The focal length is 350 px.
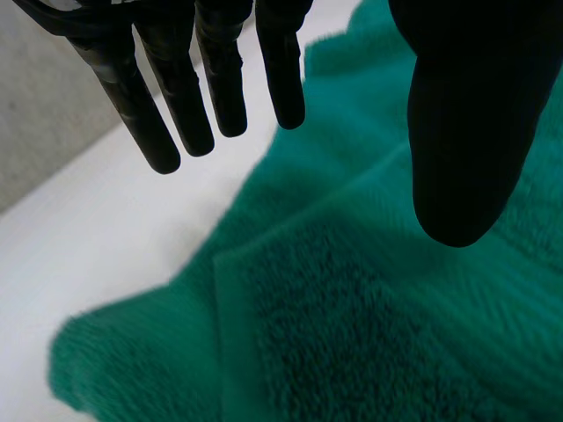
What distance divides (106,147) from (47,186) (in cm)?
9.8

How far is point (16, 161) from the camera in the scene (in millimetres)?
483

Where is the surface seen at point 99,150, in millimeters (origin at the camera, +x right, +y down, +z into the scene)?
(-270, -94, 507)

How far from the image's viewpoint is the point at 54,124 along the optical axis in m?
0.50

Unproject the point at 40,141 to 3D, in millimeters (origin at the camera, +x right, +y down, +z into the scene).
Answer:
(-348, -105, 494)

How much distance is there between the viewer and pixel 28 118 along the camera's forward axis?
477mm

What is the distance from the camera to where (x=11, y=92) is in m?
0.46

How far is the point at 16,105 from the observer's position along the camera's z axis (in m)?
0.47

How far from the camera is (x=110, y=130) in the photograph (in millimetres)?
541

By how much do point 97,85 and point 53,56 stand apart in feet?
0.20

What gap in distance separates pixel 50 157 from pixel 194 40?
11.66 inches

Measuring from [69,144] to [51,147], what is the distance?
2.4cm

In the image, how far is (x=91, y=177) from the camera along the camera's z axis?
0.46m

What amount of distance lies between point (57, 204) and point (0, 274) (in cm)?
10.5

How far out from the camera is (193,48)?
581 mm

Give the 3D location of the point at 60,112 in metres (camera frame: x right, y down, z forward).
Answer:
(-0.323, -0.147, 0.497)

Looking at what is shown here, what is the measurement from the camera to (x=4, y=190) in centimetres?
48.4
